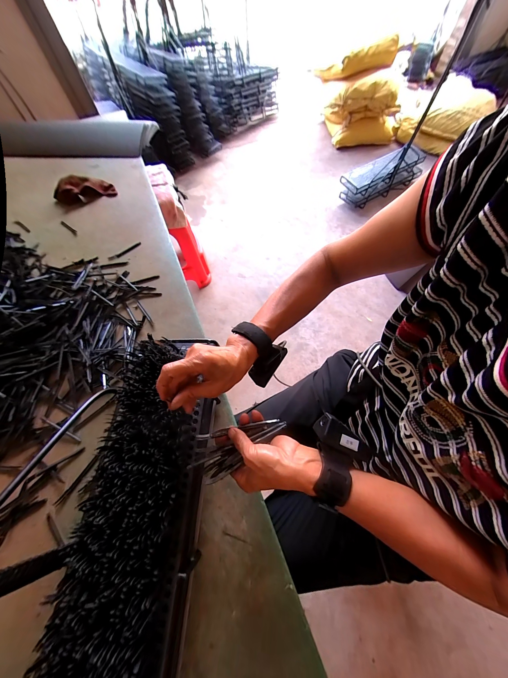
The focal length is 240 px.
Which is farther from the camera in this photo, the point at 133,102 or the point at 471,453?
the point at 133,102

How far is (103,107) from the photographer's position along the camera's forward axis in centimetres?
145.4

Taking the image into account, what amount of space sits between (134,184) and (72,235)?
0.817 ft

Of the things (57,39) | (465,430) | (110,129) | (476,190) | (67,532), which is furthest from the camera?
(57,39)

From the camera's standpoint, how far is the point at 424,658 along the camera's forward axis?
2.199 ft

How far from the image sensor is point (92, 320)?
0.54 metres

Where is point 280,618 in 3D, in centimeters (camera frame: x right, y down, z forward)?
(3.6, 37.3, 31.8)

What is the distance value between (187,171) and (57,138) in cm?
92.1

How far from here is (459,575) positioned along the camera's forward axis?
225mm

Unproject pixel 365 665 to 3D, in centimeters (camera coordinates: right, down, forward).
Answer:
(31.0, 90.3, 66.0)

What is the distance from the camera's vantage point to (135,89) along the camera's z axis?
4.146 feet

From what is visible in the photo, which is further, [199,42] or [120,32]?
[120,32]

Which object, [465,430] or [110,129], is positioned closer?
[465,430]

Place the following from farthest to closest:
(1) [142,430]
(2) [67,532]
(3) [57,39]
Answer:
(3) [57,39]
(2) [67,532]
(1) [142,430]

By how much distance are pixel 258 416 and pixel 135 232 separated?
617 millimetres

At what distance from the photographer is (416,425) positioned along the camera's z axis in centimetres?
25.5

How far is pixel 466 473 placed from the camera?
0.678ft

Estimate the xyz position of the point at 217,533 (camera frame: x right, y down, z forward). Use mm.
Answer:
(-55, 296, 363)

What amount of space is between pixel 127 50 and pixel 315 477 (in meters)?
2.13

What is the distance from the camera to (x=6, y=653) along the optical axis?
32.1 centimetres

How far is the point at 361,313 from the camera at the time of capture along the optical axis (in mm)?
1175

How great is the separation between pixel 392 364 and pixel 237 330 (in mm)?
212

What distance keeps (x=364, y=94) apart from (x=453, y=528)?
2.39 metres
